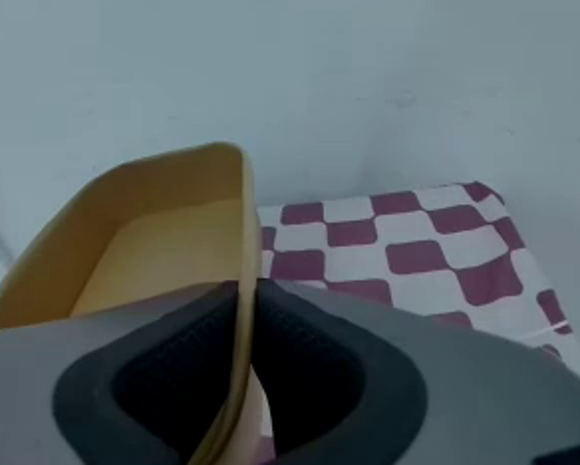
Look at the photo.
distance from camera to pixel (94, 241) - 6 inches.
3D distance between pixel (471, 177) and pixel (94, 241) - 25 inches.
farther from lens, pixel (126, 283) or pixel (42, 225) - Pixel (42, 225).
depth to pixel (78, 72) - 20 inches.
true distance pixel (362, 289) to pixel (42, 225) - 28 inches.
measured distance pixel (283, 68) to pixel (78, 72) - 21 inches.
camera-to-pixel (362, 289) distance - 17 inches.
distance camera to pixel (283, 68) - 29 inches.
